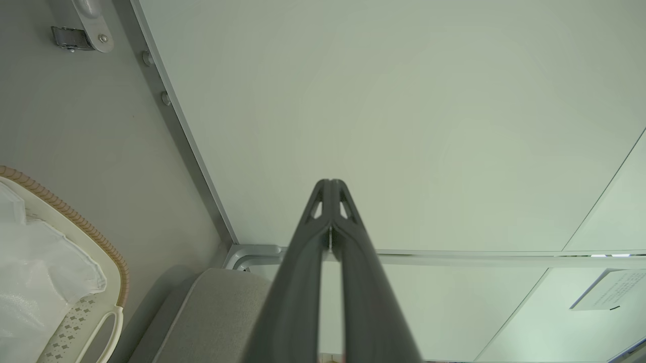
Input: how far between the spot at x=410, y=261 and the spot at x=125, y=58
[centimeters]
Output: 99.4 cm
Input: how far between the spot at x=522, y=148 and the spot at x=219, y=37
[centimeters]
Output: 73.2 cm
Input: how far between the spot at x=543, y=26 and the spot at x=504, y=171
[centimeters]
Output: 33.1 cm
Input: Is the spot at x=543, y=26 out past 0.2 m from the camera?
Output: Yes
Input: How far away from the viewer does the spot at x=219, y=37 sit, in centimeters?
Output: 51.3 cm
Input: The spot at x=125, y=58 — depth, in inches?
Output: 21.4 in
